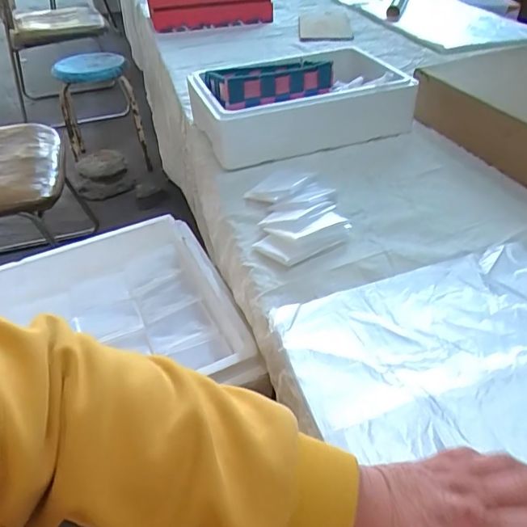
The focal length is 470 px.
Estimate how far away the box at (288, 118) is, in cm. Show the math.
Opposite edges: (195, 124), (417, 87)
True span ≈ 36.4 cm
Span in pixels = √((417 − 195)² + (124 − 87)²) = 225 px
Distance = focal length × true span ÷ span in pixels = 470 × 36.4 ÷ 225 = 76.0 cm
